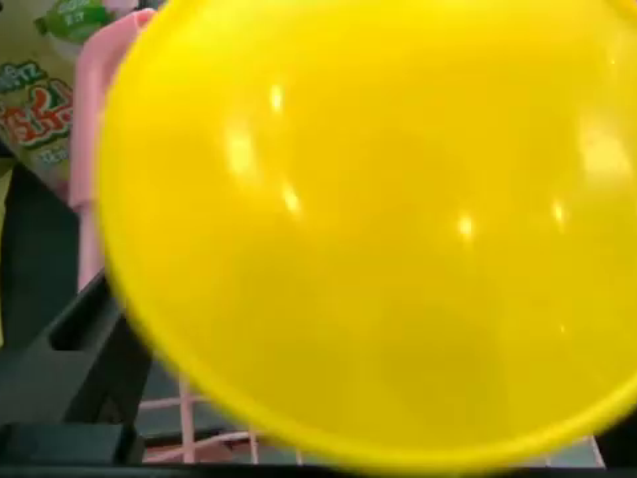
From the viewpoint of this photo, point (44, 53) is 10 in away.
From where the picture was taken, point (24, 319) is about 15 in away.
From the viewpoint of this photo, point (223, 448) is 14 in away.
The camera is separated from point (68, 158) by 12 in.
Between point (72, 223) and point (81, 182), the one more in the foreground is point (81, 182).
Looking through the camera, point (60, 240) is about 16 in away.
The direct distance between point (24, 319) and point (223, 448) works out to 8 in.
